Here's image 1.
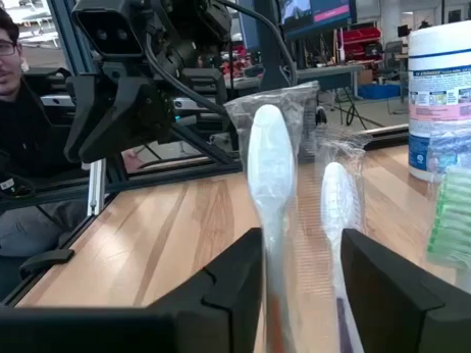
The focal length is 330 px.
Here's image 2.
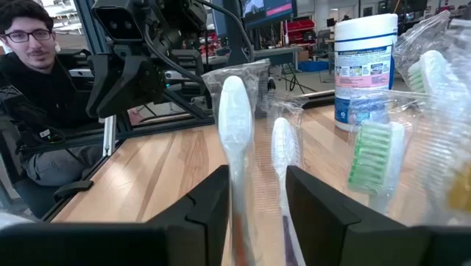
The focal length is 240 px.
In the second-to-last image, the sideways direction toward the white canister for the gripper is right.
